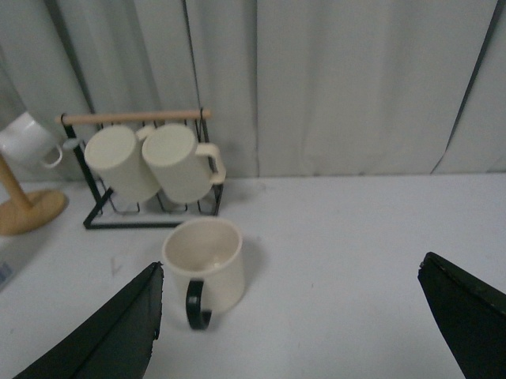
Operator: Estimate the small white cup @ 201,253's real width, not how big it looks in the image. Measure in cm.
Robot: The small white cup @ 201,253 is approximately 8.1 cm in width.
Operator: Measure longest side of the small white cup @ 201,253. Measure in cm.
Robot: Judging from the image, the small white cup @ 201,253 is about 12.0 cm long.
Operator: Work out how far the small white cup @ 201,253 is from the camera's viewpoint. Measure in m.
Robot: The small white cup @ 201,253 appears at a camera distance of 0.439 m.
